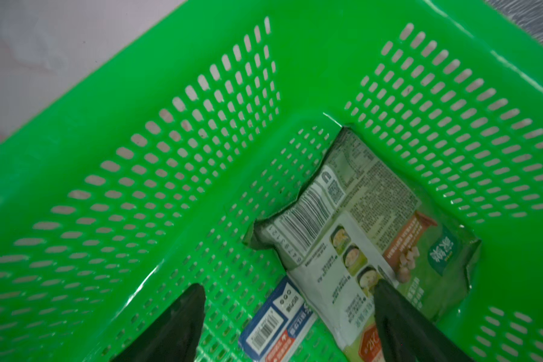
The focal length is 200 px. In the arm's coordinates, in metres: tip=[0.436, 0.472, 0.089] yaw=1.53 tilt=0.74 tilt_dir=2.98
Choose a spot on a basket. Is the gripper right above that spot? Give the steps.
Basket: pixel (156, 125)
Spot straight below the gripper: (279, 273)
Gap right in the image: about -0.067 m
Gap up in the image: about 0.073 m
Image right, in the arm's axes = (cos(yaw), sin(yaw)) = (cos(1.53), sin(1.53)) = (0.041, 0.999)
Image up, in the arm's axes = (-sin(yaw), cos(yaw)) = (-0.999, 0.041)
Move = gap right * image right + gap up * image up = -0.067 * (0.041, 0.999) + 0.073 * (-0.999, 0.041) = (-0.076, -0.064) m
Goal = tip + move = (0.436, 0.472) + (-0.076, -0.064) = (0.360, 0.408) m
Distance to move = sqrt((-0.076)^2 + (-0.064)^2) = 0.099 m
Lined up (within 0.02 m)? 0.099 >= 0.02, so no
